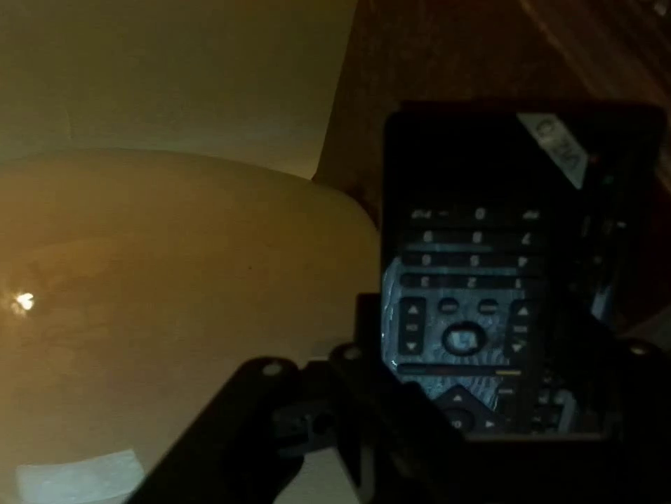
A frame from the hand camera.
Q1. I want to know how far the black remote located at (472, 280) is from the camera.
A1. 14.4 centimetres.

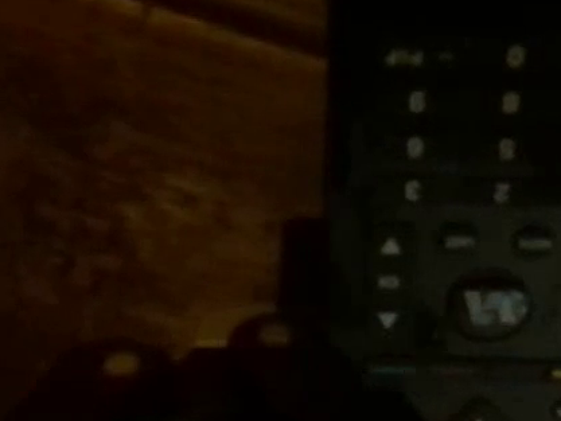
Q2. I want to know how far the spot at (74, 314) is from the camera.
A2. 22.1 centimetres.

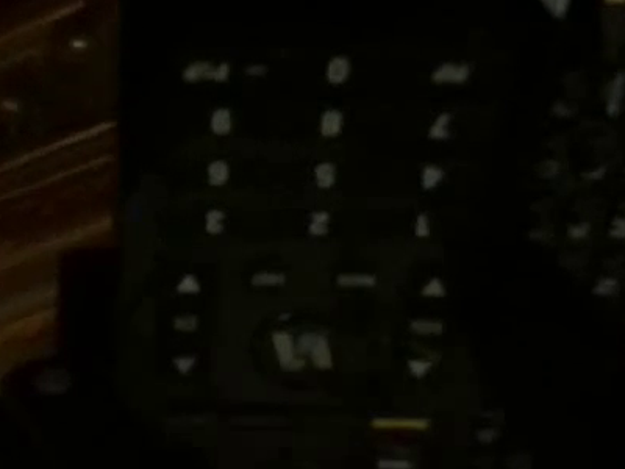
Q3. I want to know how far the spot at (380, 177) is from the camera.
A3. 15.2 centimetres.

